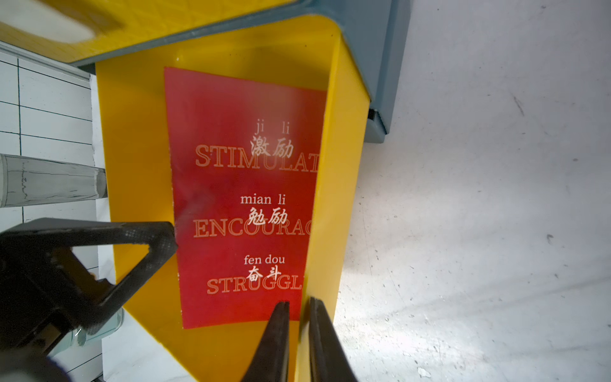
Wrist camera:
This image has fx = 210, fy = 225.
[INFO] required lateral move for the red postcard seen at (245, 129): left
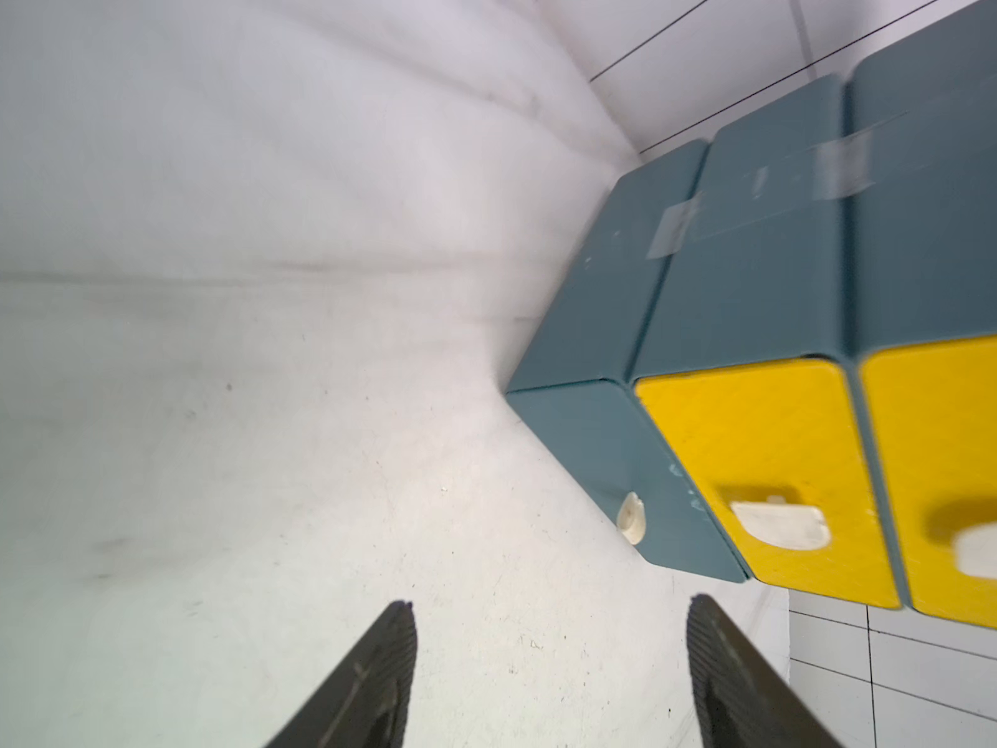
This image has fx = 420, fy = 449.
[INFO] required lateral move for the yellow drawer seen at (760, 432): right
